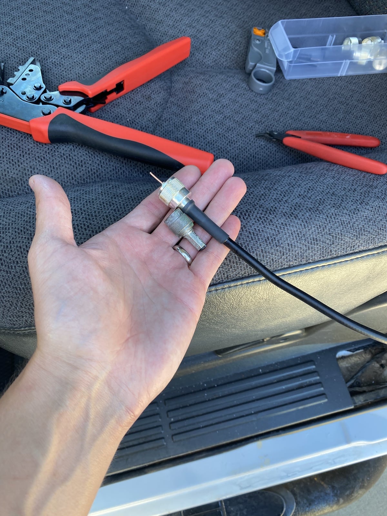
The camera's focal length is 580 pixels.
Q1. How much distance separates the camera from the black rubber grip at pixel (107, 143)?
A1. 49.7 cm

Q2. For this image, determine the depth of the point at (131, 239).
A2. 43.6 cm

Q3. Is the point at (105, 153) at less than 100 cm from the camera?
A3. yes

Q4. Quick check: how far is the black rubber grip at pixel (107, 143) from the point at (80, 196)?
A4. 6.9 cm

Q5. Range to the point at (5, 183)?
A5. 48.7 cm

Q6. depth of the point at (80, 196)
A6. 45.2 cm

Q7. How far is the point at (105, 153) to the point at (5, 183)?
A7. 8.9 cm

